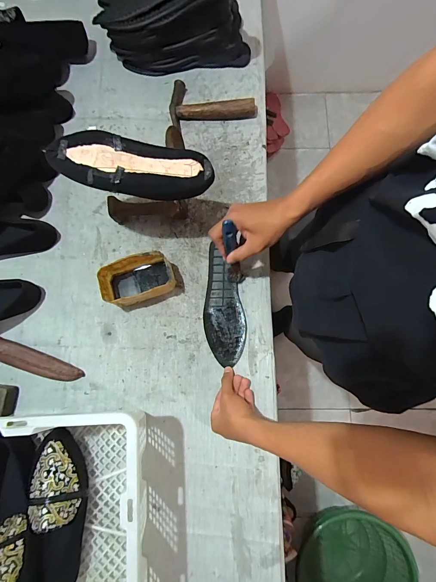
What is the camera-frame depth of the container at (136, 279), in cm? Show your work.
Opposite edges: (100, 292), (172, 267)
Actual span across the line of sight ~ 14.3 cm
Apparent span = sqrt((172 - 100)**2 + (292 - 267)**2) = 76 px
Focal length ~ 300 px
Distance from the camera = focal length * actual span / apparent span = 300 * 14.3 / 76 = 56.4 cm
